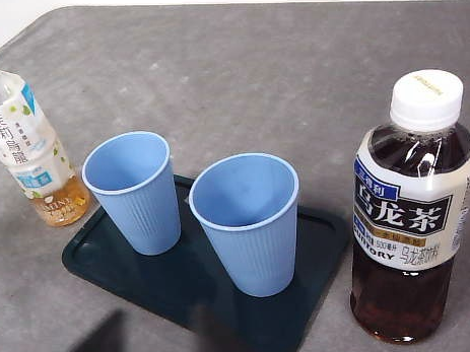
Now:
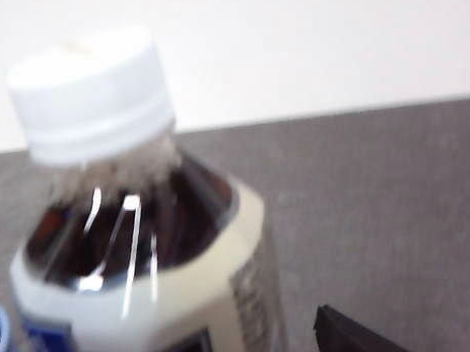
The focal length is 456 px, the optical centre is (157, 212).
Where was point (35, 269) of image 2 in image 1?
[382, 163]
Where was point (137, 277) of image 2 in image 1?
[435, 173]
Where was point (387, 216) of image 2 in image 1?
out of view
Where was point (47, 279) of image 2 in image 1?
[390, 168]
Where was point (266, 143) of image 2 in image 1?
[450, 24]
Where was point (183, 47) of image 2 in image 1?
out of view
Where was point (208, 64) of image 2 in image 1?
out of view
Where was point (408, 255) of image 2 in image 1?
out of view
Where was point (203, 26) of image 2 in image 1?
out of view
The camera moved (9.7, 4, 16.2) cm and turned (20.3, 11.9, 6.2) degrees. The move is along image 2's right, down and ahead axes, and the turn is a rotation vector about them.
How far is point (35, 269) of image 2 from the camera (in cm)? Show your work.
Match in image 1: (382, 163)
Lens distortion: small
Without the rotation = (382, 163) rotated by (-20.3, -11.9, -6.2) degrees = (278, 307)
Disparity in x = 278 - 35 = 243 px
Pixels from centre = 278 - 157 = 121 px
Depth = (focal length · move right - pixels from centre · move ahead) / disparity = (456 · 9.7 - 121 · 16.2) / 243 = (4423.2 - 1960.2) / 243 = 2463 / 243 = 10.1 cm
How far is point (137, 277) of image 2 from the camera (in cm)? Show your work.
Match in image 1: (435, 173)
Lens distortion: small
Without the rotation = (435, 173) rotated by (-20.3, -11.9, -6.2) degrees = (325, 310)
Disparity in x = 325 - 137 = 188 px
Pixels from centre = 325 - 157 = 168 px
Depth = (focal length · move right - pixels from centre · move ahead) / disparity = (456 · 9.7 - 168 · 16.2) / 188 = (4423.2 - 2721.6) / 188 = 1701.6 / 188 = 9.1 cm
